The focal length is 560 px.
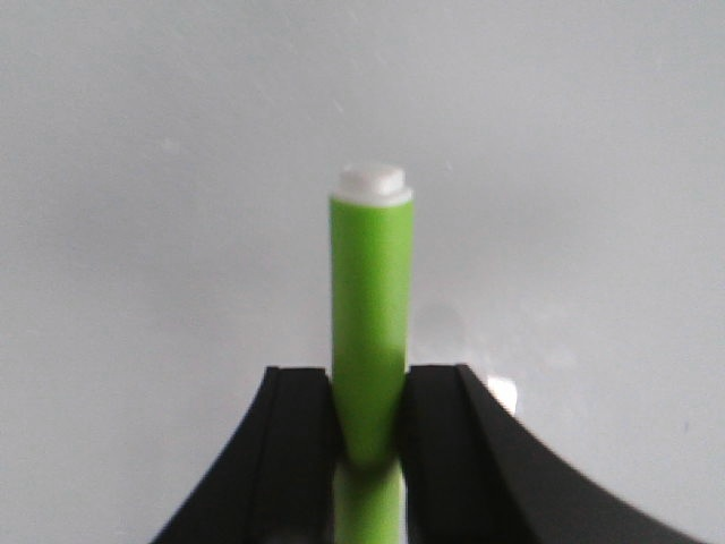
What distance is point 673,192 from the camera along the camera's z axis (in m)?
0.172

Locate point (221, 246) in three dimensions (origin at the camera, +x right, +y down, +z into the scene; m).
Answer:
(-0.043, -0.004, 0.176)

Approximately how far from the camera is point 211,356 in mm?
180

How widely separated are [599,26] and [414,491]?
0.474 ft

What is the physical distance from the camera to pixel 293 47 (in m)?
0.168

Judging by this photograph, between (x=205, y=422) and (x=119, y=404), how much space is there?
0.028m

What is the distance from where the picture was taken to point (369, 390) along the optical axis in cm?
10.5

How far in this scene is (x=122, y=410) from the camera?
0.596ft

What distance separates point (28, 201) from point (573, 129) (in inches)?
6.65

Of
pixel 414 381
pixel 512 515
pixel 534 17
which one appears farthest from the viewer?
pixel 534 17

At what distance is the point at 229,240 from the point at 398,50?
7.8 centimetres

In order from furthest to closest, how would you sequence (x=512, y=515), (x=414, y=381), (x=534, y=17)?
(x=534, y=17) → (x=414, y=381) → (x=512, y=515)

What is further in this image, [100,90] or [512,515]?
[100,90]

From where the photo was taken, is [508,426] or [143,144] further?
[143,144]

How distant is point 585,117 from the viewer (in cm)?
17.0

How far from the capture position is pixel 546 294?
0.176 m

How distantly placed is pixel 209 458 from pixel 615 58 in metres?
0.177

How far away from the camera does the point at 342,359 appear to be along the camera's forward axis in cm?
10.5

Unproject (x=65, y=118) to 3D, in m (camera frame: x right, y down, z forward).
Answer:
(-0.089, -0.043, 0.171)

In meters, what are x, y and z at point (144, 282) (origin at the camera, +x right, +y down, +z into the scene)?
(-0.068, 0.007, 0.177)

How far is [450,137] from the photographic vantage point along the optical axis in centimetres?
17.1

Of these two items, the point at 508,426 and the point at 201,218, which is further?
the point at 201,218
